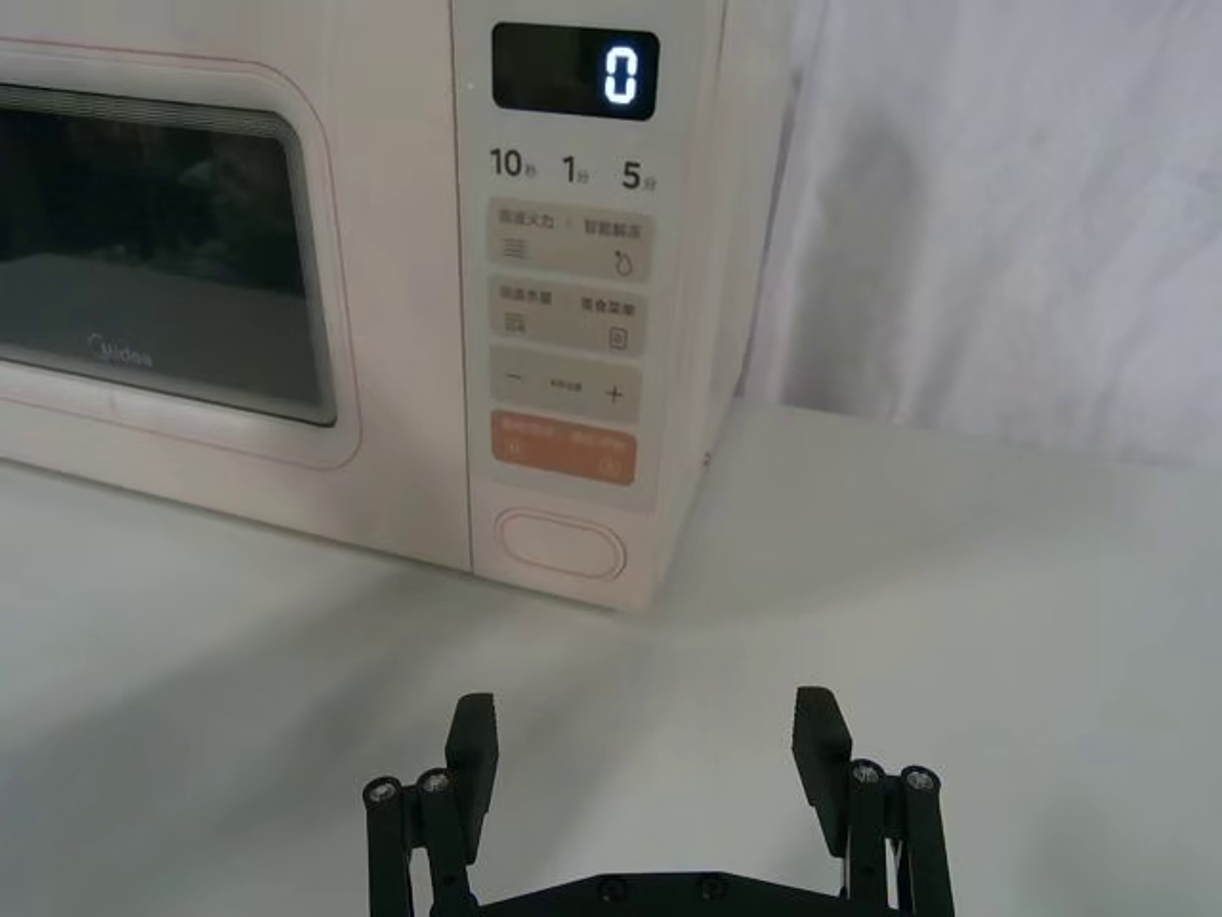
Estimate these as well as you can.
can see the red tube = No.
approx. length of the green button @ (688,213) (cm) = No green button visible.
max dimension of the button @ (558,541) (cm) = 5.7
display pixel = (575,71)
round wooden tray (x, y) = Not in frame.
